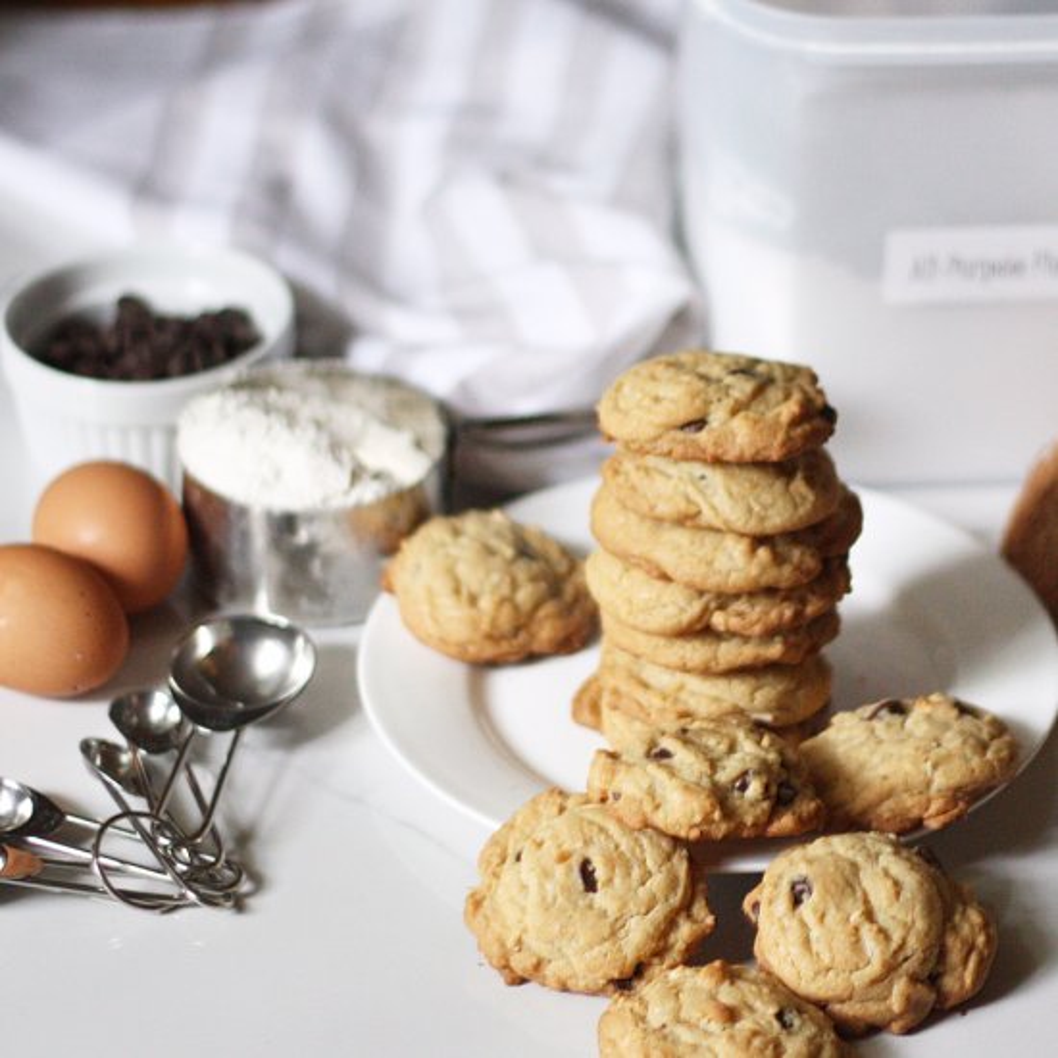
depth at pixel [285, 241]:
97.5 cm
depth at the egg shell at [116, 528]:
82.9 cm
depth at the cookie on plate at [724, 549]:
72.7 cm
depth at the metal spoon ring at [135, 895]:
74.6 cm
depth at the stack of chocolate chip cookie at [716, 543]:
72.8 cm
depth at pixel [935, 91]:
82.6 cm
